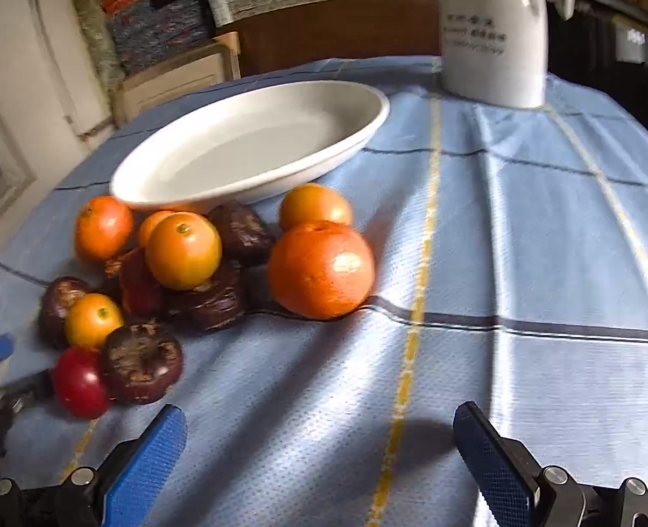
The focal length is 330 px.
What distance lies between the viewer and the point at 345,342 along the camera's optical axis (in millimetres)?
135

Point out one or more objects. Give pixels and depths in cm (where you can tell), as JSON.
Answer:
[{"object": "tall white jug", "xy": [492, 27]}, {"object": "wooden crate", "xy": [175, 81], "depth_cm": 110.9}, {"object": "light blue checked tablecloth", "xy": [535, 248], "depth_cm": 16.1}, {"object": "white door", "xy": [24, 54]}]

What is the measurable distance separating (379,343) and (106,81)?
1.733 m

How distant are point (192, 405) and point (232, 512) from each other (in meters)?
0.053

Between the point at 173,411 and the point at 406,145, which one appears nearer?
the point at 173,411

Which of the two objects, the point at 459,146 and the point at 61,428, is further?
the point at 459,146

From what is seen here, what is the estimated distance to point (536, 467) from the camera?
6.1cm

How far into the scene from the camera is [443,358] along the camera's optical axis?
128mm

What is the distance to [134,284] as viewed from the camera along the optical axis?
0.496ft

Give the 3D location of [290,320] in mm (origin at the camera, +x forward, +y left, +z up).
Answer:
(155, 16, -27)

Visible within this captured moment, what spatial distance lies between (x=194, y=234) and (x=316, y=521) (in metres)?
0.124

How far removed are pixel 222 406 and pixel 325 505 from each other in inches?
2.43

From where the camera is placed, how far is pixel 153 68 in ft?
3.621

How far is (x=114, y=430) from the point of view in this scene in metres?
0.125

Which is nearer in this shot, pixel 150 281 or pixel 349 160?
pixel 150 281

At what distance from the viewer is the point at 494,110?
1.037 feet

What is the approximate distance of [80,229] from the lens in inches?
6.98

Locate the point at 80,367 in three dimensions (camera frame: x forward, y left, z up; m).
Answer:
(0.122, 0.118, -0.045)
